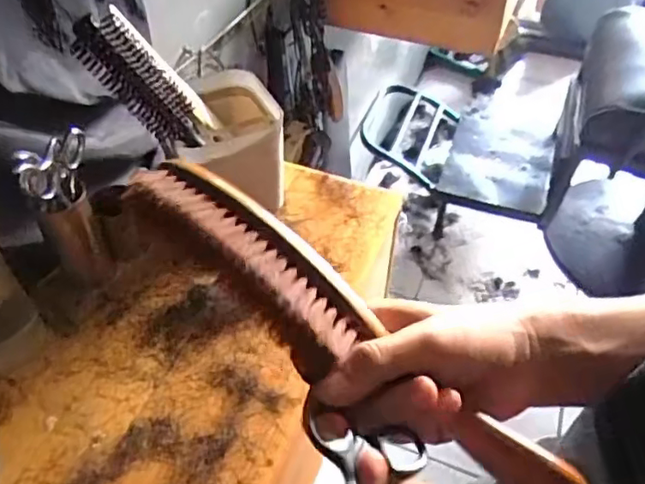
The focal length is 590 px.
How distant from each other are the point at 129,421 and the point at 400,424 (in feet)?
0.687

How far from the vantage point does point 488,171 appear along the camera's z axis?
1.603 meters

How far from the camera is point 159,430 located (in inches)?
15.32

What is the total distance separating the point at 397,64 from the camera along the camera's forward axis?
6.131 ft

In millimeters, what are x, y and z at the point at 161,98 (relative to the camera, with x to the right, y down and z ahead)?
(-115, -103, 414)

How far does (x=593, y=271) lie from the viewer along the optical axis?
1599mm

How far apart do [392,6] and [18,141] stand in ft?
2.497

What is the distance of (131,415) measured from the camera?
1.303 ft

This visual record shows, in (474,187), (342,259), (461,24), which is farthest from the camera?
(474,187)

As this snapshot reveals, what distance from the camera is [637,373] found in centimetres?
30.8

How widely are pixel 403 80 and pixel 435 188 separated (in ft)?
1.716

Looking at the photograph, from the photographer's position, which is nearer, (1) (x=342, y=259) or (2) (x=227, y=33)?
(1) (x=342, y=259)

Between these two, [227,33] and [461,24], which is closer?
[227,33]

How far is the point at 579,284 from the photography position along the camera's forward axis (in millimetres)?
1586

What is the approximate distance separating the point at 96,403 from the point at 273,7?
27.19 inches

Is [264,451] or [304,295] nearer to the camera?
[304,295]

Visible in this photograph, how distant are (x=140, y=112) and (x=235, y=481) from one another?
10.15 inches

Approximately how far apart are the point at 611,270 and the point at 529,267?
215 mm

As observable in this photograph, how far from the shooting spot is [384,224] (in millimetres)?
515

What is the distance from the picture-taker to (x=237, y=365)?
42.2 centimetres

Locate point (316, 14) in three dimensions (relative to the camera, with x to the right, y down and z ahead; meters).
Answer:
(-0.010, -0.389, 0.995)

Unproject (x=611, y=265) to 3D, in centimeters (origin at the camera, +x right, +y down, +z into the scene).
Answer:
(77.7, 6.1, 159.8)

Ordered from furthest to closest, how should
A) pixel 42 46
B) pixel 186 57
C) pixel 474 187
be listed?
pixel 474 187, pixel 186 57, pixel 42 46
